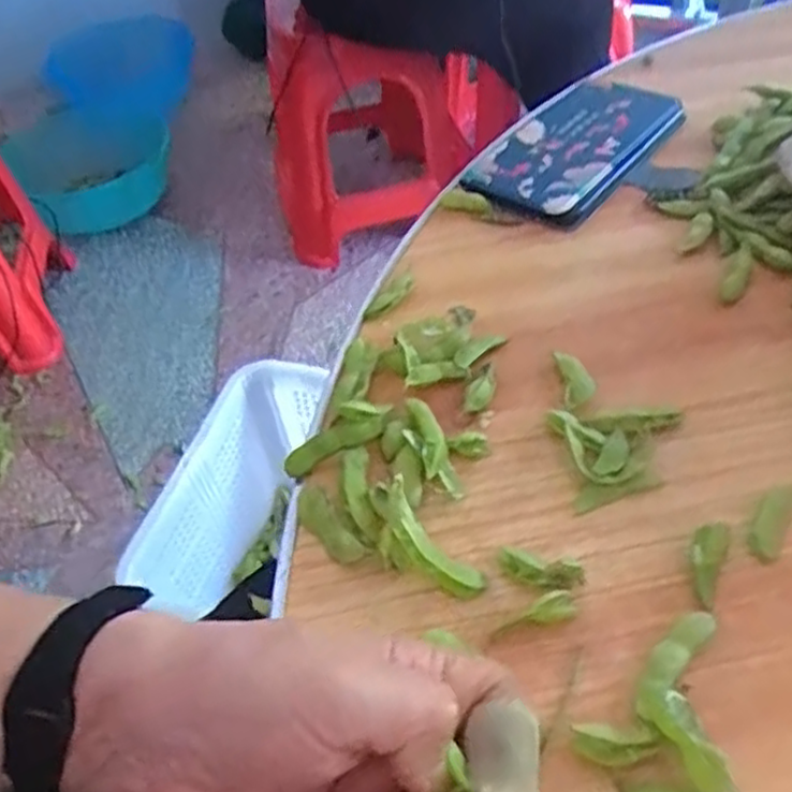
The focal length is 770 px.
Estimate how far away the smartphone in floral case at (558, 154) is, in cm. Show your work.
Endpoints: (460, 183), (681, 103)
Actual size ≈ 15.7 cm
Size in the image = √((681 − 460)² + (183 − 103)²) = 235 px
Distance = focal length × actual size ÷ size in the image = 770 × 15.7 ÷ 235 = 51.4 cm
